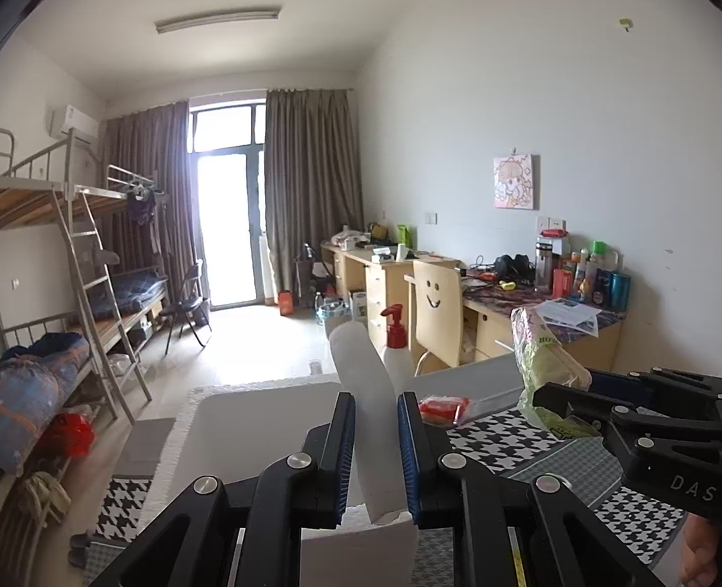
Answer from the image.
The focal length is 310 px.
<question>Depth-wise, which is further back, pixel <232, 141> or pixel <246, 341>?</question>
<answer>Pixel <232, 141></answer>
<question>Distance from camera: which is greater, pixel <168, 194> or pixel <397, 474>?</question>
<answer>Pixel <168, 194></answer>
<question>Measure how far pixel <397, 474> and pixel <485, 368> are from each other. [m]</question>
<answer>0.55 metres</answer>
